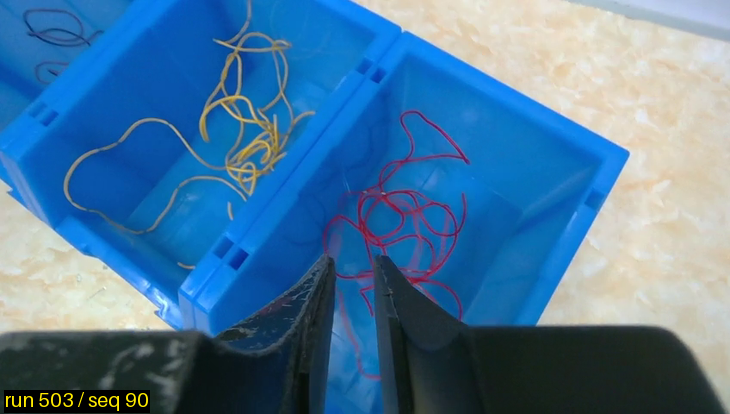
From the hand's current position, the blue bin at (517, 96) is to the right.
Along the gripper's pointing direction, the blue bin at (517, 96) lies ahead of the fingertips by 11.2 centimetres.
